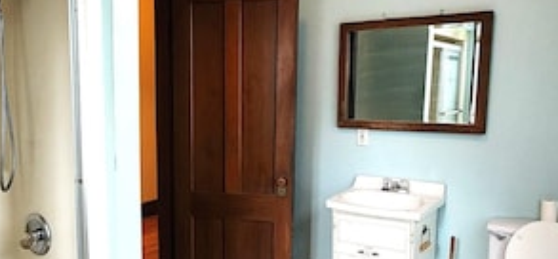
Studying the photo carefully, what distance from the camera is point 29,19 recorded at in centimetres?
174

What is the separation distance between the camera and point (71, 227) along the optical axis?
1.69m

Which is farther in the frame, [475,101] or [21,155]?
[475,101]

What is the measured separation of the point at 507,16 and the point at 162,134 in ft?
6.63

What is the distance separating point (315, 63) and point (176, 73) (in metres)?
0.89

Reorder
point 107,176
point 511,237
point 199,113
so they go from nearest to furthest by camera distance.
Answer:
point 107,176 → point 511,237 → point 199,113

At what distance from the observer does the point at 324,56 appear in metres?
3.19

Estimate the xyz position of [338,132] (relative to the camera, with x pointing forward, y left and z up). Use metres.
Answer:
(3.18, -0.36, -0.02)

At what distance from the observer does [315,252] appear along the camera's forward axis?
3314mm

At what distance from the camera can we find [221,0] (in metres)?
2.91

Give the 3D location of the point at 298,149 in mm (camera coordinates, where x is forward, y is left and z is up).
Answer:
(3321, -111, -138)

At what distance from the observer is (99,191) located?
1.63 meters

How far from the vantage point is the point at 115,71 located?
163 centimetres

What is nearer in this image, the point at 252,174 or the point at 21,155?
the point at 21,155

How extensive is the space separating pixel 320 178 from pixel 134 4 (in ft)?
6.27

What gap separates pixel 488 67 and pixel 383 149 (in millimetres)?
712

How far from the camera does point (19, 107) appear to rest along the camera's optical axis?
182cm

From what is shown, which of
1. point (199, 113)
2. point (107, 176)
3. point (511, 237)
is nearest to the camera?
point (107, 176)

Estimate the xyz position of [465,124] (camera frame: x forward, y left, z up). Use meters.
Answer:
(2.80, -0.99, 0.02)

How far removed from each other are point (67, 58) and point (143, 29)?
121 inches

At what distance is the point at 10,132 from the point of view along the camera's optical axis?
183 cm

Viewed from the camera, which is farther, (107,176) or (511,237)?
(511,237)

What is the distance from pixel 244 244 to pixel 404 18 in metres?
1.62
